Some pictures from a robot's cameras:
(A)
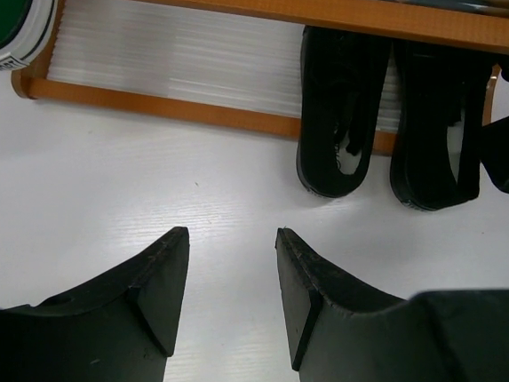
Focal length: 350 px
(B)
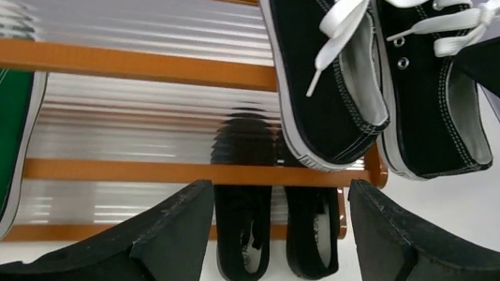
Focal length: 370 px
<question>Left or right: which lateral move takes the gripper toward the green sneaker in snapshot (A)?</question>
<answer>left</answer>
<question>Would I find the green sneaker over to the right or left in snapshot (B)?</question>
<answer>left</answer>
